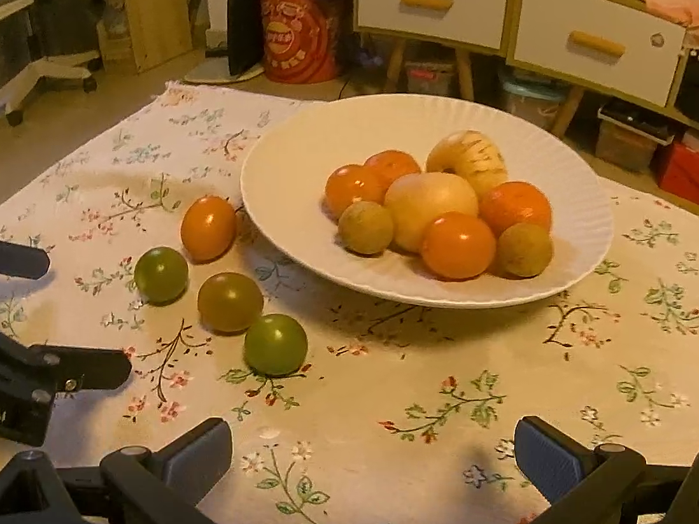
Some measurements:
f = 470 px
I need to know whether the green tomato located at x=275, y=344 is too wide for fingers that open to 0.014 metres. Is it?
Yes

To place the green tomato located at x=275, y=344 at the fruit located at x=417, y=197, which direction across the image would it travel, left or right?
Right

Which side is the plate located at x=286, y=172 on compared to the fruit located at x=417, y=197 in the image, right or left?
Left

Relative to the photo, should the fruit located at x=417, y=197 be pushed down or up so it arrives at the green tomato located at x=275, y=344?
Down

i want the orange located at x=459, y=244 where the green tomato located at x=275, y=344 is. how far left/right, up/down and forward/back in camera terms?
Left: 0.079 metres, then down: 0.043 metres, then back: 0.006 metres

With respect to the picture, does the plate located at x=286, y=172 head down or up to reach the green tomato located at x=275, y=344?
Down

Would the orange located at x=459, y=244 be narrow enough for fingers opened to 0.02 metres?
No

